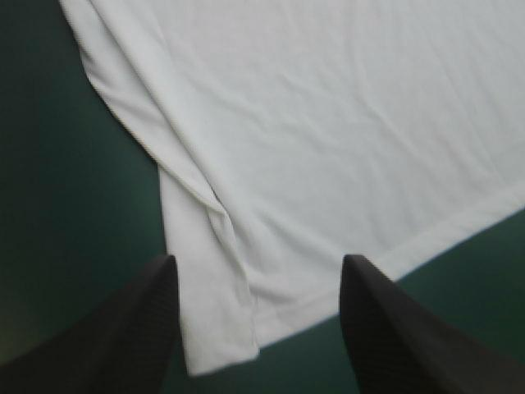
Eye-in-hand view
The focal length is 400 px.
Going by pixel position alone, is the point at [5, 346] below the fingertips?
Yes.
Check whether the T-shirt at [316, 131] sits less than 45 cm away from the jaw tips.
Yes.
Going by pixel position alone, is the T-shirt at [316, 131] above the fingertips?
Yes.
